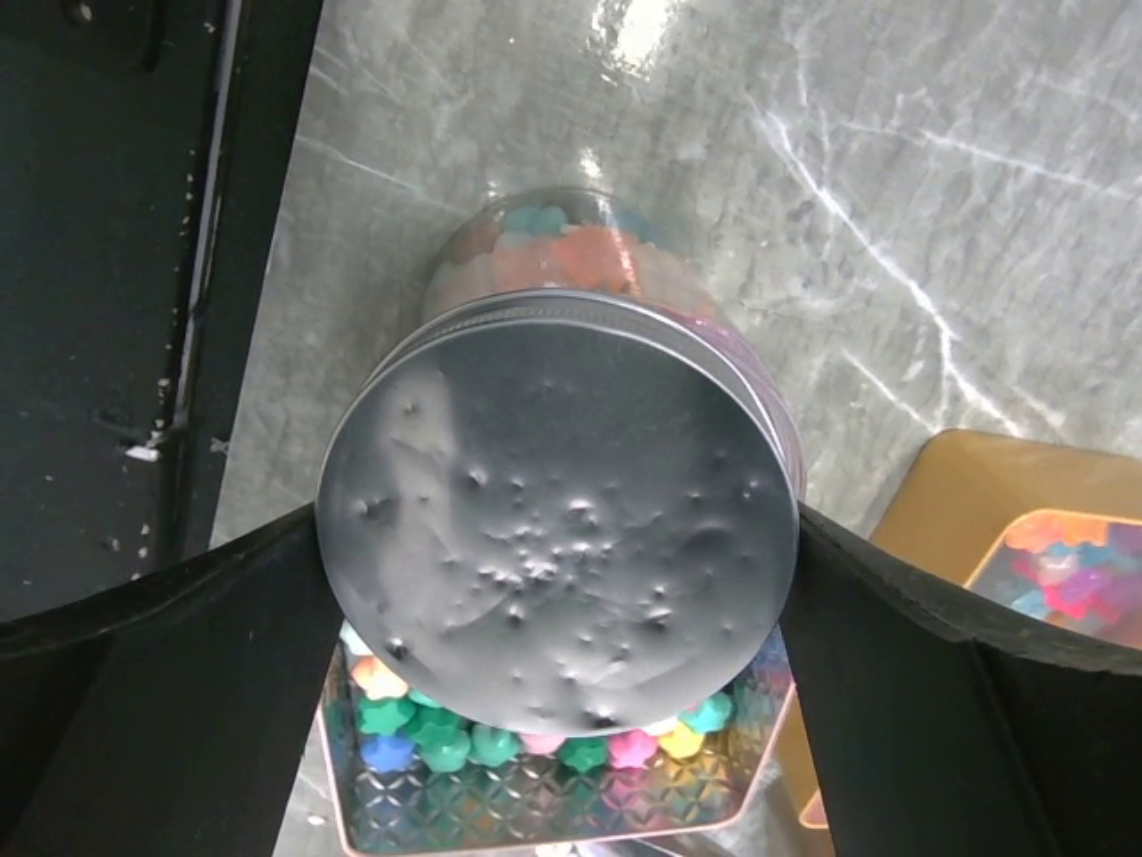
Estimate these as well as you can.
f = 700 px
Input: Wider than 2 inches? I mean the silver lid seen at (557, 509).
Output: yes
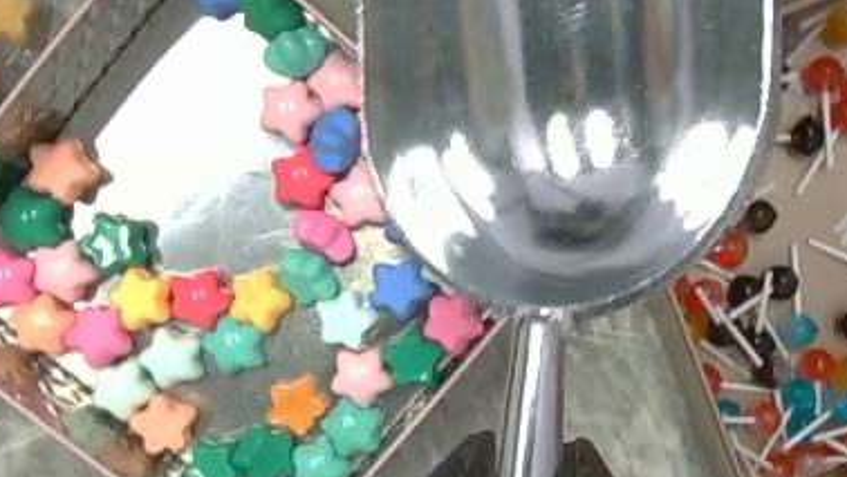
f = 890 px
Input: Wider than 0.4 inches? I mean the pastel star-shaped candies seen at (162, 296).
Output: yes
